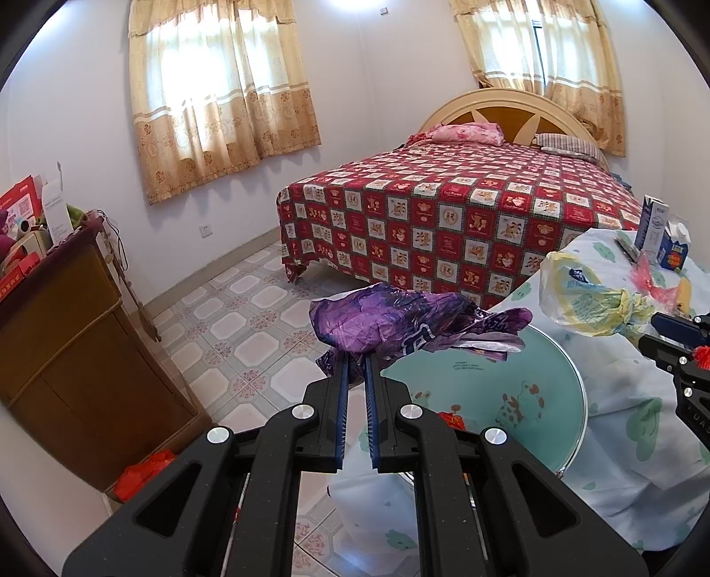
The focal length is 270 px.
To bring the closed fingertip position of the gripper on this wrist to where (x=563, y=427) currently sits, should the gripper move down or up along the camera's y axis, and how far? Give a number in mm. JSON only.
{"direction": "down", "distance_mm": 104}

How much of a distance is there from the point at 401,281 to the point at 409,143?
1751 mm

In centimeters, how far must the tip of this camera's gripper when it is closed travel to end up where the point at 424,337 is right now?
3.9

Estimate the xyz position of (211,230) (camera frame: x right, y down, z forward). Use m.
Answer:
(-1.064, -0.458, 1.794)

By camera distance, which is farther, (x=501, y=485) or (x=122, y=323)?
(x=122, y=323)

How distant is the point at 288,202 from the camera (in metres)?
1.293

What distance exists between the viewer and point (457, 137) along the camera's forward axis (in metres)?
1.909

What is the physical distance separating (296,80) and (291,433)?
8.524ft

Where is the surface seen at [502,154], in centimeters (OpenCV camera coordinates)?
(95.1, -89.2, 142.5)

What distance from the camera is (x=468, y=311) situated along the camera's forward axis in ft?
0.533

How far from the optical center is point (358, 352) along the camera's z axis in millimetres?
113

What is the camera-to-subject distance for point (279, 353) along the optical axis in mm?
1164

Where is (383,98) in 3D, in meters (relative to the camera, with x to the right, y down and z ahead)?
(0.313, -2.200, 2.544)

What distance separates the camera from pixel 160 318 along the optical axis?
5.071ft

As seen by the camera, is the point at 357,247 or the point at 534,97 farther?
the point at 534,97

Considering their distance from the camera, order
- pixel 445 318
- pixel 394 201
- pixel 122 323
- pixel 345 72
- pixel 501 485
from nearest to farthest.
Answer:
pixel 501 485 < pixel 445 318 < pixel 122 323 < pixel 394 201 < pixel 345 72

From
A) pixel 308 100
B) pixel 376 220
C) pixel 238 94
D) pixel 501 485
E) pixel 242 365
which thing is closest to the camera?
pixel 501 485

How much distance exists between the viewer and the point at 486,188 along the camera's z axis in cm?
73.4

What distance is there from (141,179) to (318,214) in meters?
1.267

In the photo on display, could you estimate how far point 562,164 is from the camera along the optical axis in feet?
3.841

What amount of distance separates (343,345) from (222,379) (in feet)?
3.833

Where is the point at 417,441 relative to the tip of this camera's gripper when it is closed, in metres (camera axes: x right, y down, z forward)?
(0.018, 0.008, -0.062)

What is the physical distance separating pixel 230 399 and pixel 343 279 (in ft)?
2.955

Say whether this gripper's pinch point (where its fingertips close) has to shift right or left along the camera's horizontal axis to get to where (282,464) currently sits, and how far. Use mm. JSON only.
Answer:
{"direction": "left", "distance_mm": 17}

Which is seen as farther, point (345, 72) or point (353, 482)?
point (345, 72)

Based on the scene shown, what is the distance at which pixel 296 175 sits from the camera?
7.321 ft

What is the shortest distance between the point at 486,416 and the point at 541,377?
0.136m
